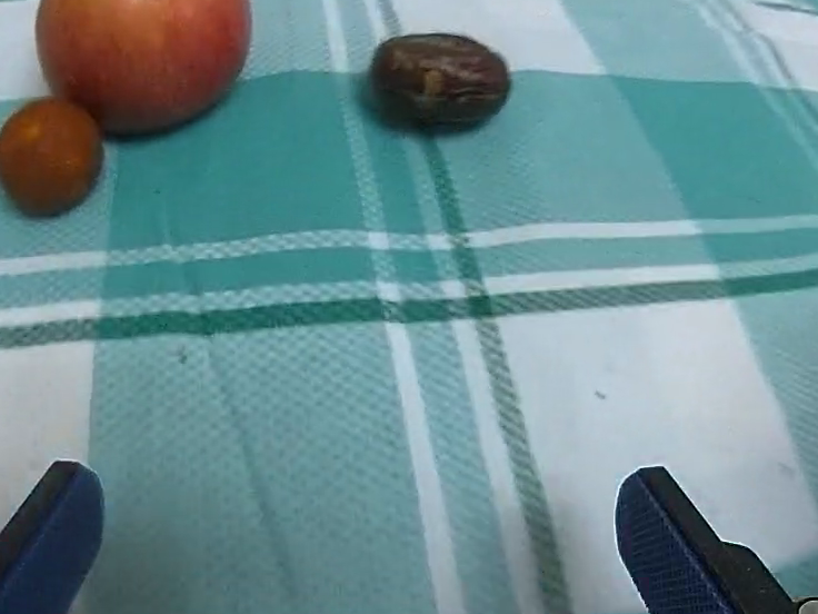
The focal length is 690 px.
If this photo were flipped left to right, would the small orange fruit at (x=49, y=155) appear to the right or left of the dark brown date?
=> Right
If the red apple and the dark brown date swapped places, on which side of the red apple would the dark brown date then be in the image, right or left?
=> Left
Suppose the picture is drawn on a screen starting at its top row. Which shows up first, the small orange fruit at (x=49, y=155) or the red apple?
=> The red apple
